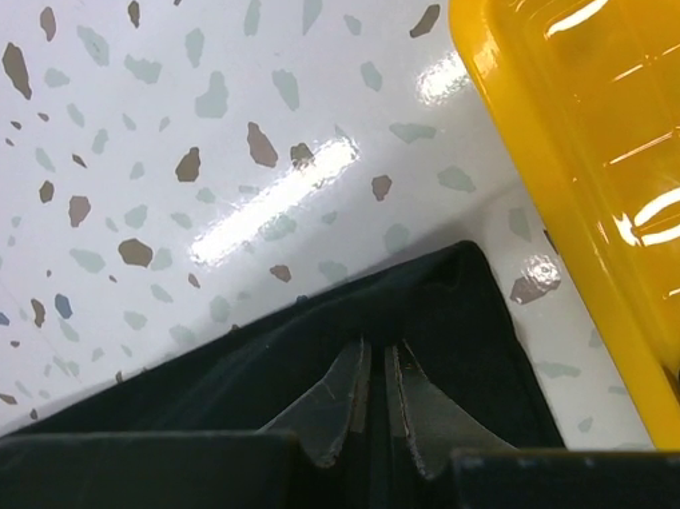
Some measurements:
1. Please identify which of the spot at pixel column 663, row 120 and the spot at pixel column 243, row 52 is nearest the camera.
The spot at pixel column 663, row 120 is closer.
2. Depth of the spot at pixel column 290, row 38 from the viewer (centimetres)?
21.8 cm from the camera.
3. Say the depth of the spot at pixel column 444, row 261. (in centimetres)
21.5 cm or so.
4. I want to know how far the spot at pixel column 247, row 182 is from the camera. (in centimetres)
24.6 cm, roughly.
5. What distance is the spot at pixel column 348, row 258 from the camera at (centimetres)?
It's 24.0 cm away.
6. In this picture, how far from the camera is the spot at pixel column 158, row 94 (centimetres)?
Depth: 24.8 cm.
